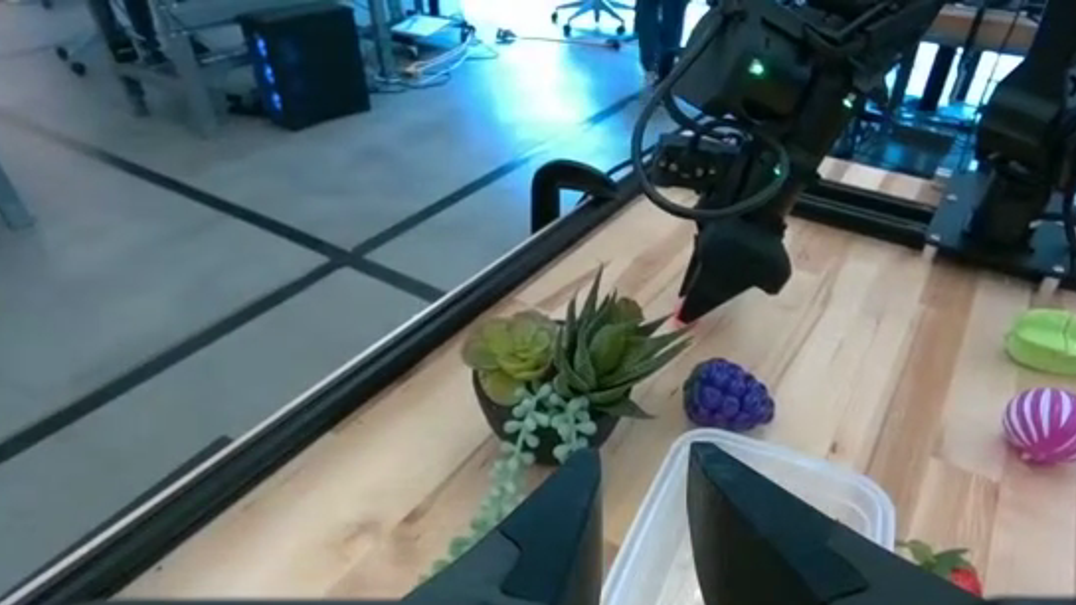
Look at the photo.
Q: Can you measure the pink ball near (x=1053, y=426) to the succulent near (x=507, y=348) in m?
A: 0.352
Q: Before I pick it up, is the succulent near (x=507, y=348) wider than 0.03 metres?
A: Yes.
